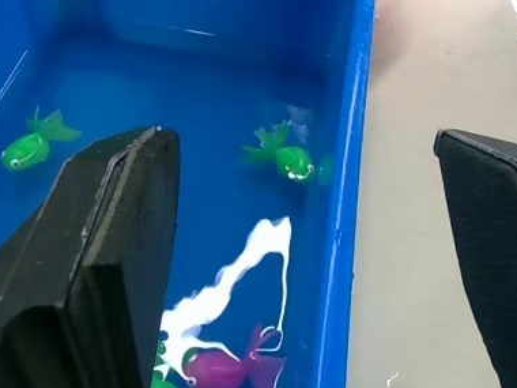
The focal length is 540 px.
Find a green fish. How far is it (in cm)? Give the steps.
Pixel: (29, 150)
Edges: (7, 168), (62, 117)
Apparent size = sqrt((62 - 7)**2 + (168 - 117)**2) = 75 px
Actual size ~ 3.8 cm
Distance from the camera = focal length * actual size / apparent size = 540 * 3.8 / 75 = 27.4 cm
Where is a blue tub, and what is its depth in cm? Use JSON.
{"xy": [123, 30], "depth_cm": 30.9}
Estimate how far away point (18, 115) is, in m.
0.268
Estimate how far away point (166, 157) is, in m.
0.085
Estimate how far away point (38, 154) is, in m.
0.252
